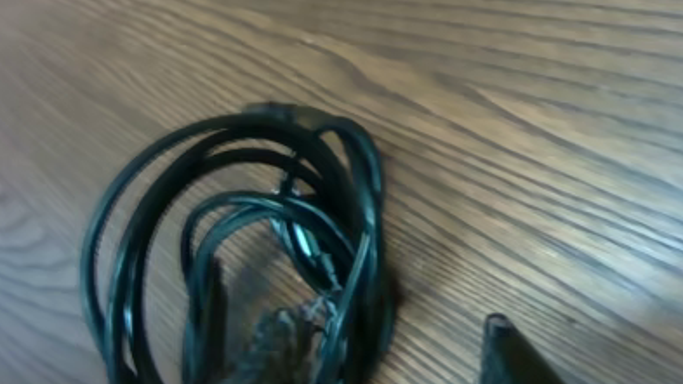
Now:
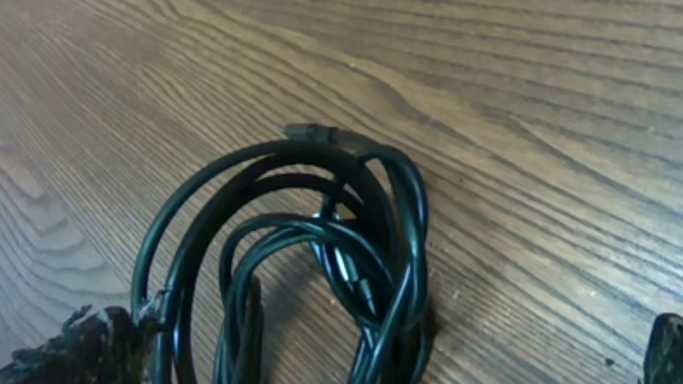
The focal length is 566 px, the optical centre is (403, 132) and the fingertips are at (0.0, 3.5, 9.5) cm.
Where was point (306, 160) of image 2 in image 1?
[259, 135]
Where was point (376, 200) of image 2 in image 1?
[333, 173]
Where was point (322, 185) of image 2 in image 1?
[279, 160]
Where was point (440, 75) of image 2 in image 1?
[396, 46]
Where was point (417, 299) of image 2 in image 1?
[377, 269]
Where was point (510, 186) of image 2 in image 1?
[468, 153]
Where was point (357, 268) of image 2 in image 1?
[318, 243]
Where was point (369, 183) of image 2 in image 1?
[325, 156]
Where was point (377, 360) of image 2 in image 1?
[341, 332]
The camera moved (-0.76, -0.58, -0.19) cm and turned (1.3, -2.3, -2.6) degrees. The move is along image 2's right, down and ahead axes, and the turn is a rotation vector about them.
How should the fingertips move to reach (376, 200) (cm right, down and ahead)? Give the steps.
Match in image 1: (333, 173)
Lens distortion: small
Corrected for the turn = (333, 173) rotated by (-1.3, 2.3, 2.6) degrees = (354, 183)
Parallax in x = 354 - 376 = -22 px
Pixels from centre = 354 - 403 = -49 px
Depth = (focal length * move right - pixels from centre * move ahead) / parallax = (566 * (-0.76) - (-49) * (-0.19)) / (-22) = (-430.16 - 9.31) / (-22) = -439.47 / (-22) = 20.0 cm
Right of the camera = (x - centre x) * depth / focal length = (376 - 403) * 20.0 / 566 = -1.0 cm
Down from the camera = (y - centre y) * depth / focal length = (200 - 132) * 20.0 / 566 = 2.4 cm
From the fingertips = (right, down, depth) - fingertips = (-1.0, 2.4, 20.0) - (0.0, 3.5, 9.5) = (-1.0, -1.1, 10.5) cm
If I closed now, would that point be between the fingertips? no
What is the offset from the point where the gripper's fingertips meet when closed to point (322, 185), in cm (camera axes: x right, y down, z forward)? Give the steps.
Match in image 1: (279, 160)
Lens distortion: small
Corrected for the turn = (279, 160) rotated by (-1.3, 2.3, 2.6) degrees = (301, 168)
Parallax in x = 301 - 322 = -21 px
Pixels from centre = 301 - 403 = -102 px
Depth = (focal length * move right - pixels from centre * move ahead) / parallax = (566 * (-0.76) - (-102) * (-0.19)) / (-21) = (-430.16 - 19.38) / (-21) = -449.54 / (-21) = 21.4 cm
Right of the camera = (x - centre x) * depth / focal length = (322 - 403) * 21.4 / 566 = -3.1 cm
Down from the camera = (y - centre y) * depth / focal length = (185 - 132) * 21.4 / 566 = 2.0 cm
From the fingertips = (right, down, depth) - fingertips = (-3.1, 2.0, 21.4) - (0.0, 3.5, 9.5) = (-3.1, -1.5, 11.9) cm
If I closed now, would that point be between the fingertips? no
